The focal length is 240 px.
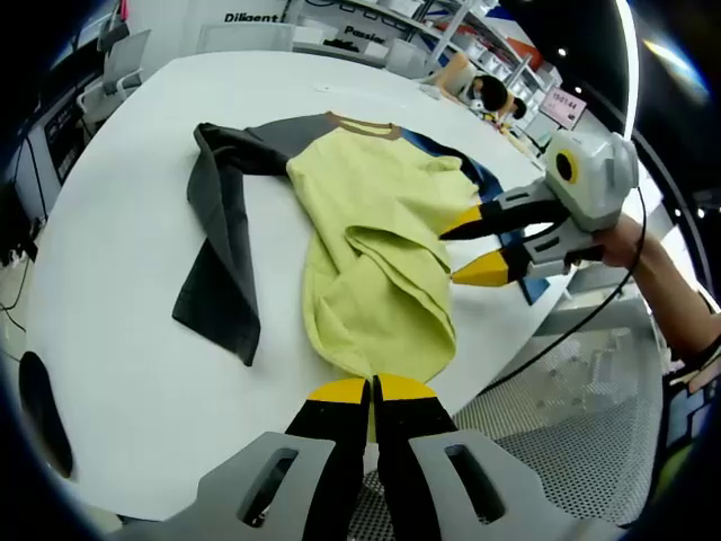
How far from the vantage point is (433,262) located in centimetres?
18.9

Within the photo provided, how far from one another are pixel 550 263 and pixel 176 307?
26.9 cm

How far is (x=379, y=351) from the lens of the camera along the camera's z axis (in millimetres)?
159

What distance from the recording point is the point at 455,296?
0.704 ft

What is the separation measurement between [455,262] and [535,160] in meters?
1.515

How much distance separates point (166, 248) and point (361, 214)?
0.547 feet

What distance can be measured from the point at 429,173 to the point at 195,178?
11.84 inches

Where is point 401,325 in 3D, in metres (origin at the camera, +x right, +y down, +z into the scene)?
(0.026, 0.040, 0.170)

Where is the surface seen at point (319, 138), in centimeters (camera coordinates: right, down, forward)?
(-6.0, -17.2, 27.4)

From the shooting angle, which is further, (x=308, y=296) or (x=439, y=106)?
(x=439, y=106)

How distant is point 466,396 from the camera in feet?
0.537

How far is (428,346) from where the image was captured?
169mm

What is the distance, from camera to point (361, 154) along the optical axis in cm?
28.3

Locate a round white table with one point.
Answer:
(124, 338)

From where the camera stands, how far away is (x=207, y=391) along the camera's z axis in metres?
0.105

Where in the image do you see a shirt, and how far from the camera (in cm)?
(372, 248), 18.3 cm

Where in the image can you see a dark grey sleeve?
(220, 259)

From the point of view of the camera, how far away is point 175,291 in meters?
0.125

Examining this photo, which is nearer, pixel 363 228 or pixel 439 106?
pixel 363 228

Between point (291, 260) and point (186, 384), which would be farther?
point (291, 260)
